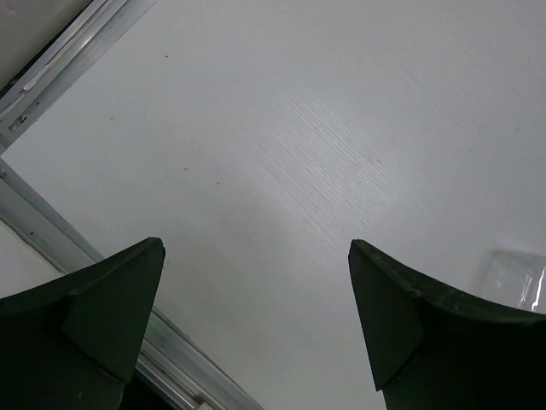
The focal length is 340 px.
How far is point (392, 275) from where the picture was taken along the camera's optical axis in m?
0.10

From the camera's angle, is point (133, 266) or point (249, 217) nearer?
point (133, 266)

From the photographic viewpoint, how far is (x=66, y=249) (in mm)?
369

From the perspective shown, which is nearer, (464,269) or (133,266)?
(133,266)

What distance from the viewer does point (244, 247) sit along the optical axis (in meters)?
0.37

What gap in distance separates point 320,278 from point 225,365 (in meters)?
0.14

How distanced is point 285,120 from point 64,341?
0.33 meters

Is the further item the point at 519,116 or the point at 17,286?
the point at 519,116

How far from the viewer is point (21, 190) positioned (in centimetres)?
36.5

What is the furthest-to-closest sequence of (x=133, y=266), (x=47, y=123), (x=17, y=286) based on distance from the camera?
(x=47, y=123) > (x=17, y=286) > (x=133, y=266)

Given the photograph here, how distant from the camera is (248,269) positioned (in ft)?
1.23

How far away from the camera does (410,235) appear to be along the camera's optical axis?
38.2 cm

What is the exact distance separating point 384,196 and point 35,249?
1.240 feet

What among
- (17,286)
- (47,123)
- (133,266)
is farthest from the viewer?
(47,123)

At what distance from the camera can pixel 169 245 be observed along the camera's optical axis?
370 millimetres

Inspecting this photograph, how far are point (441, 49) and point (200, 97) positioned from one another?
28.1 cm

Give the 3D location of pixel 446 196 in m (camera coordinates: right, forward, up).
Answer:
(0.207, 0.383, 0.014)

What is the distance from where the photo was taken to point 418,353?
0.08 m

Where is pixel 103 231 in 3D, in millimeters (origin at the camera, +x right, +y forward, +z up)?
(-180, 367, -25)

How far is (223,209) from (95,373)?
0.28m

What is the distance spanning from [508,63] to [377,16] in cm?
16.2

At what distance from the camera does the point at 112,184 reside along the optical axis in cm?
36.8

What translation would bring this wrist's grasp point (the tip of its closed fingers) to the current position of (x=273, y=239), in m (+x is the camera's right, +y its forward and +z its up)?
(0.013, 0.226, -0.018)

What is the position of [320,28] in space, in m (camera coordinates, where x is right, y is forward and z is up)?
(0.061, 0.376, 0.203)

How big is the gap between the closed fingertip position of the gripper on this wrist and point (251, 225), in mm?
225

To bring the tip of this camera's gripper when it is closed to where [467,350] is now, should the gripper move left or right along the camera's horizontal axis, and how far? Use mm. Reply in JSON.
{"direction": "right", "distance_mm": 41}

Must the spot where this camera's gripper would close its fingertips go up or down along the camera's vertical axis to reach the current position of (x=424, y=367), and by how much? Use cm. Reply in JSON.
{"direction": "down", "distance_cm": 2.0}
